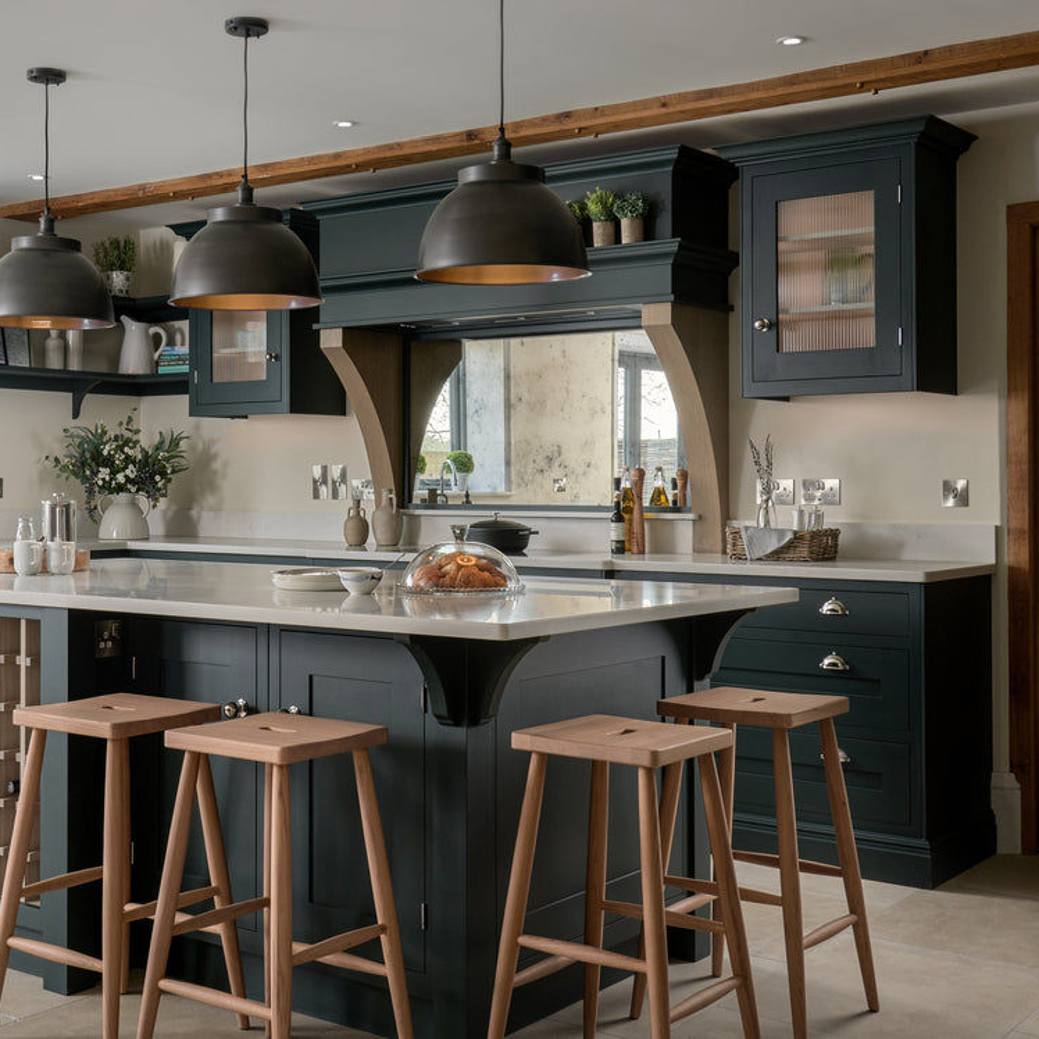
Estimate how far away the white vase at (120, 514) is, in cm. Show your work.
Edge pixels: (97, 532), (150, 532)
True size ≈ 23.8 cm
Size in pixels = 150 − 97 = 53 px
Focal length ≈ 1460 px
Depth = focal length × true size ÷ size in pixels = 1460 × 23.8 ÷ 53 = 655.6 cm
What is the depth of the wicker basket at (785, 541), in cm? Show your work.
Edge pixels: (725, 543), (839, 545)
True size ≈ 36.8 cm
Size in pixels = √((839 − 725)² + (545 − 543)²) = 114 px
Depth = focal length × true size ÷ size in pixels = 1460 × 36.8 ÷ 114 = 471.3 cm
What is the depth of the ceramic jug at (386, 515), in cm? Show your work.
Edge pixels: (386, 488), (386, 550)
True size ≈ 24.8 cm
Size in pixels = 550 − 488 = 62 px
Depth = focal length × true size ÷ size in pixels = 1460 × 24.8 ÷ 62 = 584.0 cm
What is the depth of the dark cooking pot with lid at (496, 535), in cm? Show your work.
Edge pixels: (467, 525), (528, 546)
True size ≈ 23.4 cm
Size in pixels = √((528 − 467)² + (546 − 525)²) = 65 px
Depth = focal length × true size ÷ size in pixels = 1460 × 23.4 ÷ 65 = 525.6 cm
